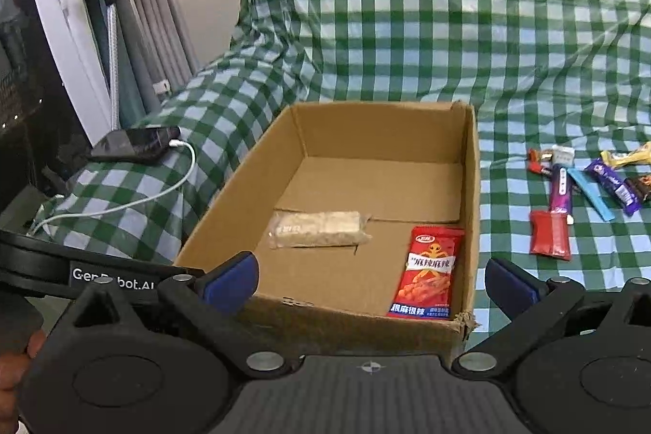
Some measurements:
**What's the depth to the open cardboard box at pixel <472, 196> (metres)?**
0.339 m

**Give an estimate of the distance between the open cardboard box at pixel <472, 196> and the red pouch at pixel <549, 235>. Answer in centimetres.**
15.9 cm

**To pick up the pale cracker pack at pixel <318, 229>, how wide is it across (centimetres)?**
4.3 cm

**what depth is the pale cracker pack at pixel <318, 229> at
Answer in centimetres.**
42.4 cm

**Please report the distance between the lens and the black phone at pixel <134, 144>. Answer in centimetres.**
42.9 cm

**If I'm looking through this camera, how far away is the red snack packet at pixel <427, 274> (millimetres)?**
367 mm

